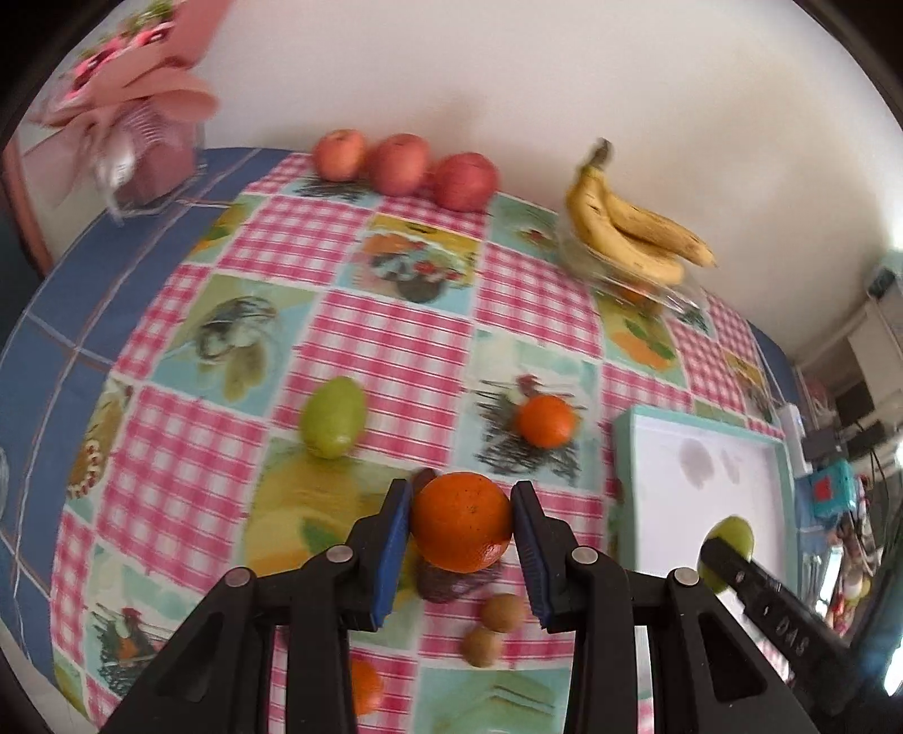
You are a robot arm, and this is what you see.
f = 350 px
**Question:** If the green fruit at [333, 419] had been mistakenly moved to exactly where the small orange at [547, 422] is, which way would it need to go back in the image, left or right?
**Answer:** left

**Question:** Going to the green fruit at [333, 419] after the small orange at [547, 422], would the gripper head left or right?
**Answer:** left

